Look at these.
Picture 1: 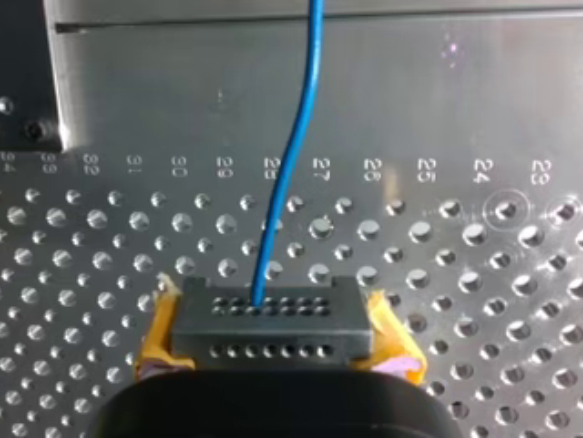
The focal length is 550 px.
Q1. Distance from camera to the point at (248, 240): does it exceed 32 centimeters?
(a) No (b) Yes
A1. (a)

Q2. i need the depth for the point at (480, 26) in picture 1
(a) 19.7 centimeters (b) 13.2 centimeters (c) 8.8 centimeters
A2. (a)

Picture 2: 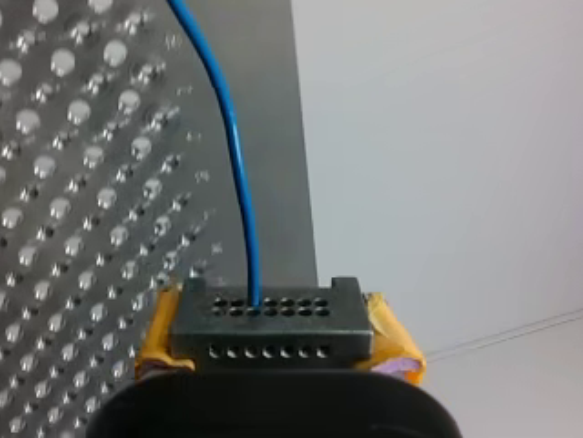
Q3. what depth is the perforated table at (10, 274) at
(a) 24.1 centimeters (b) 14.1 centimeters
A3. (a)

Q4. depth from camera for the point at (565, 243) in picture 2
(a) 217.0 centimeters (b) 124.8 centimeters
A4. (b)

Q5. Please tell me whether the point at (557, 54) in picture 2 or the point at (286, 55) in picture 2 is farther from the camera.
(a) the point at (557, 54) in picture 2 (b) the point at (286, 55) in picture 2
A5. (a)

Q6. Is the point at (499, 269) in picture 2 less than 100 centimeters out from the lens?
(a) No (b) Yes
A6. (a)

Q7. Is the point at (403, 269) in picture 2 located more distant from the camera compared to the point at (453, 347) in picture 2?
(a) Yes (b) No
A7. (b)

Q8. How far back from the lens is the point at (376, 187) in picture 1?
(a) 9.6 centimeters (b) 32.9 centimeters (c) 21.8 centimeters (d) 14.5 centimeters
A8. (c)

